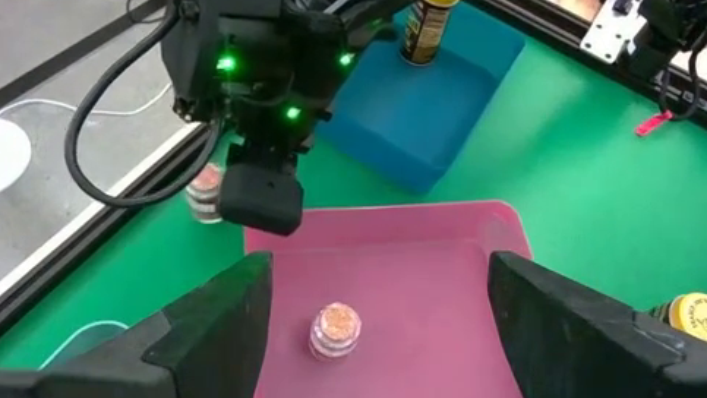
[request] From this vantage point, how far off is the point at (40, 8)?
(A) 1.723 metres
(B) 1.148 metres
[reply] A
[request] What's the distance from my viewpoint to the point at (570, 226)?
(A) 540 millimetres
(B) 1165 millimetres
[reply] A
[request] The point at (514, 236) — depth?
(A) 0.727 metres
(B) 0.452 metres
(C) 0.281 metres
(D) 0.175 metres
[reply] B
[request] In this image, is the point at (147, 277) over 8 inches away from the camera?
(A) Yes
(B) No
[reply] A
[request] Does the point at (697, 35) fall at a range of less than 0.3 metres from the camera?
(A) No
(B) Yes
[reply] A
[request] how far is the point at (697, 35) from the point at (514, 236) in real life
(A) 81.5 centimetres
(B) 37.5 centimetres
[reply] B
